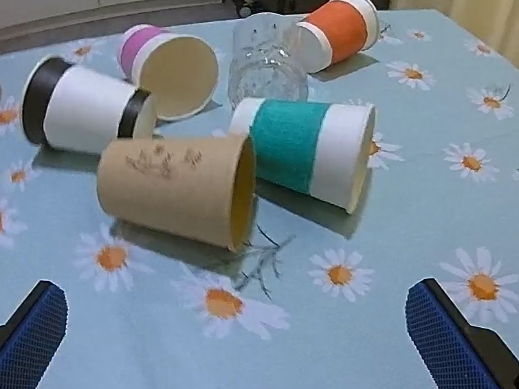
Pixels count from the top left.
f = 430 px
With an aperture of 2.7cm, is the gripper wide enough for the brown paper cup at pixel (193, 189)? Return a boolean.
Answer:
false
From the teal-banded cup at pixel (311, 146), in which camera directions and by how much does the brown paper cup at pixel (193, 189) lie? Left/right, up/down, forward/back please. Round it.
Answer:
left by 7cm; down by 3cm; back by 3cm
